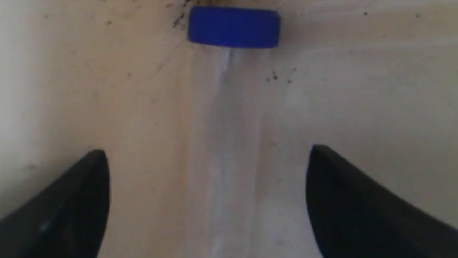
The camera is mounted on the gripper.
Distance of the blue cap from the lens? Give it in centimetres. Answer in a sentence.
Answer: I'd estimate 12.8 centimetres.
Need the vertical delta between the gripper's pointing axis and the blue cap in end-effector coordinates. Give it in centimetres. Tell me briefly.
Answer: Just 4.1 centimetres up.
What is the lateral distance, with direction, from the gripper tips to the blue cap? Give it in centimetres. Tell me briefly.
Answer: From here, 1.1 centimetres right.
